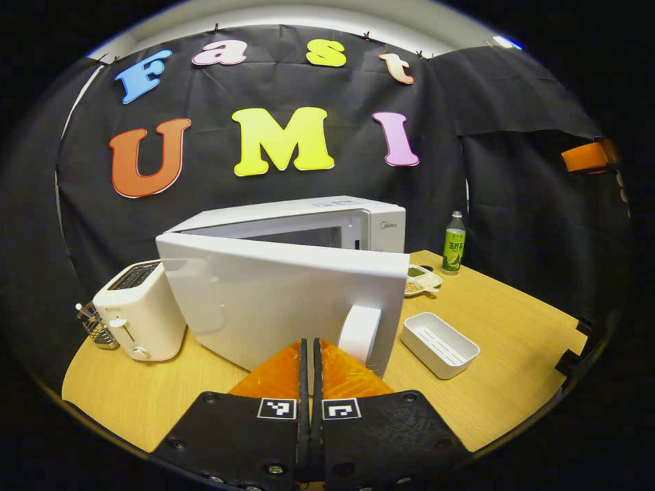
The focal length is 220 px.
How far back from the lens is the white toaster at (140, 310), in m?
0.215m.
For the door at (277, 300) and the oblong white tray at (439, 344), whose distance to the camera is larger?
The oblong white tray.
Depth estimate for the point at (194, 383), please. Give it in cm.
21.6cm.
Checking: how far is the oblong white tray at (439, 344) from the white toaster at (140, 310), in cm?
47.8cm.
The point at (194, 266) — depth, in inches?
7.8in.
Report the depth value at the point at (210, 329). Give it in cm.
24.0cm.
